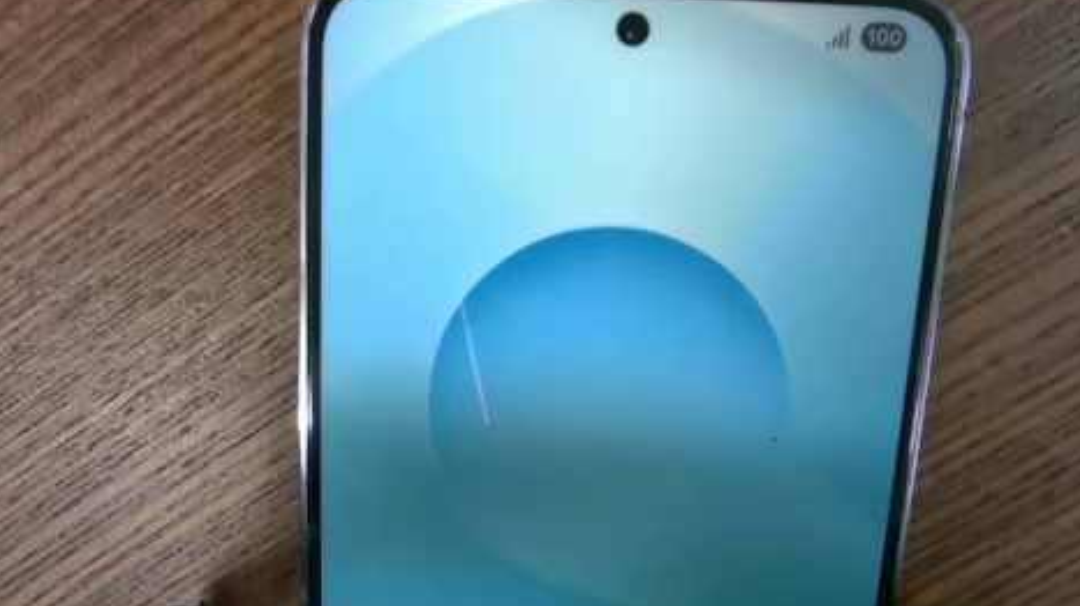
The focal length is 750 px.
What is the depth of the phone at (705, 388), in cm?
8.6
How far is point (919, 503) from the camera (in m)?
0.096
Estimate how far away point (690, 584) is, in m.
0.089
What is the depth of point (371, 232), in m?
0.082
